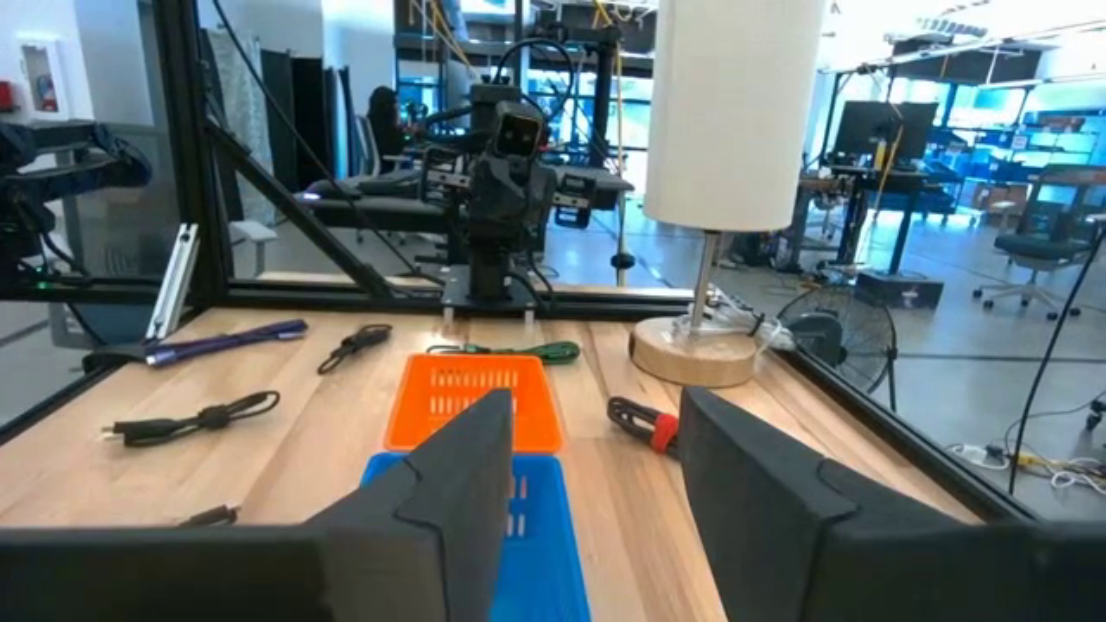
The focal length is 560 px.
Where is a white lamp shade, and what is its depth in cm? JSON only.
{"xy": [735, 44], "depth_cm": 49.6}
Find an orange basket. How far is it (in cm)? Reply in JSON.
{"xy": [446, 379], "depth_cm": 47.6}
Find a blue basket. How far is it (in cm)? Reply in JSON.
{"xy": [540, 586], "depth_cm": 28.1}
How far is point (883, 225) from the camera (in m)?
4.734
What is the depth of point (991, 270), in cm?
475.8
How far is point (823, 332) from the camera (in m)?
0.719
